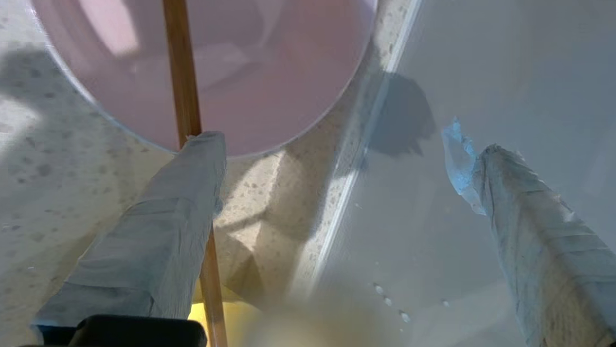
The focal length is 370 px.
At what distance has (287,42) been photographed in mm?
180

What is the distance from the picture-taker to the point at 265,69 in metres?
0.180

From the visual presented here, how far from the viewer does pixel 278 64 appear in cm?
18.1

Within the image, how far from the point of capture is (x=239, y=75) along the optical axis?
17.9 centimetres

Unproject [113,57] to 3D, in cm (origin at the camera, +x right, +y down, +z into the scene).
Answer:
(-7.7, -4.6, 14.5)

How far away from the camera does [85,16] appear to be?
13.6 cm

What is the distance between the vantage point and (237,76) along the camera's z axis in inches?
7.03

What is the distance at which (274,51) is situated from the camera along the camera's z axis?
181 millimetres

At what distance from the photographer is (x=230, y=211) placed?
21.3 cm

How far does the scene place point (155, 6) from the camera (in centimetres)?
14.9

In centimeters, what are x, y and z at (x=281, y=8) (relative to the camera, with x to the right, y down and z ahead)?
(-1.3, -8.0, 17.8)
